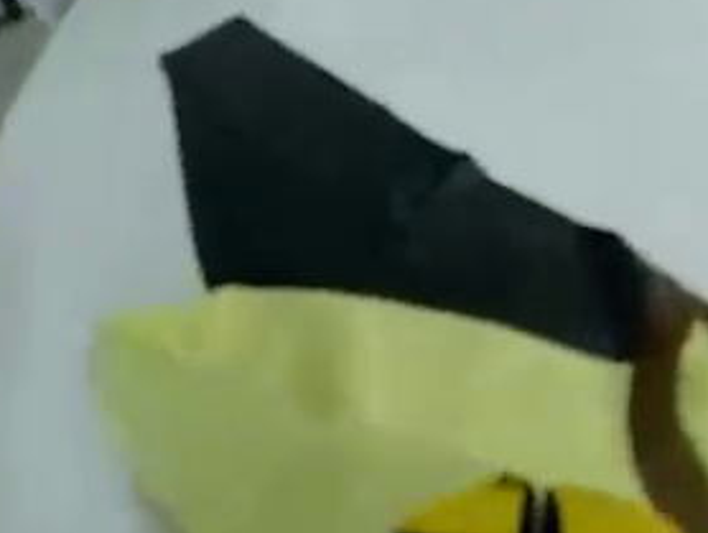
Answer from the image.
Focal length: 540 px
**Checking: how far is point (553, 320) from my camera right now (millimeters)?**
It's 201 mm away.

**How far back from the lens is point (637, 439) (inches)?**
It's roughly 6.4 in from the lens.

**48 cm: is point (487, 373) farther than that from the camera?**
nope

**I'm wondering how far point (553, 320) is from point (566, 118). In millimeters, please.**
Looks like 134 mm.

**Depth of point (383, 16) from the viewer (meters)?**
Roughly 0.397 m.

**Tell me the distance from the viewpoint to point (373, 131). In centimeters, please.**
Estimated at 30.3 cm.

